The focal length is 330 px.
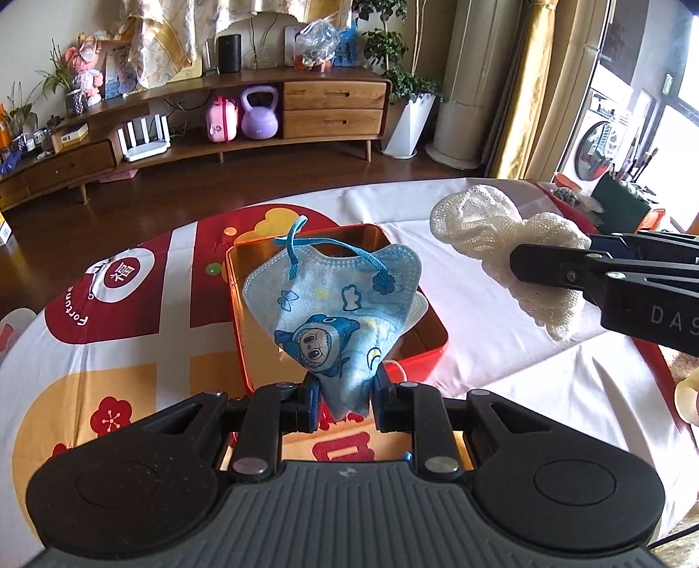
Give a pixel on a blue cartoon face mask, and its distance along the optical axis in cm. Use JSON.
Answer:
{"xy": [331, 301], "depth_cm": 15.2}

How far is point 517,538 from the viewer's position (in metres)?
0.036

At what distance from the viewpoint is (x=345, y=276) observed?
0.155 meters

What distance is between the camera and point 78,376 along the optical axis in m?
0.268

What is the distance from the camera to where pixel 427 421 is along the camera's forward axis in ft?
0.258

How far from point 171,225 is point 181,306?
41.53 inches

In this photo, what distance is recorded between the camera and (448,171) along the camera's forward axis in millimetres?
1717

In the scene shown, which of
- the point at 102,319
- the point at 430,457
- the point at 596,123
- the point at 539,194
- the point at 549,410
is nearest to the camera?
the point at 430,457

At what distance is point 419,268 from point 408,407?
0.246 feet

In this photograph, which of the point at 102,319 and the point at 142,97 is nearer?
the point at 102,319

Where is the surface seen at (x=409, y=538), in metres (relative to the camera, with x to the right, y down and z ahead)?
(0.010, 0.039, 0.040)

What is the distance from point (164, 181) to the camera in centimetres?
142.4

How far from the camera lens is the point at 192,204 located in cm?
131.3

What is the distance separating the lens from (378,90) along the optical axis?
1364 mm

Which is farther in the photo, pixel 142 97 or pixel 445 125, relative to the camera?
pixel 445 125

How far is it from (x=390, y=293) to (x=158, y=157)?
5.341 feet

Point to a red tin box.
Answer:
[430, 344]

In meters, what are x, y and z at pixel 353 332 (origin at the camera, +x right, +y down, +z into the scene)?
(0.003, 0.017, 0.137)

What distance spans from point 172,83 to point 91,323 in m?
1.483
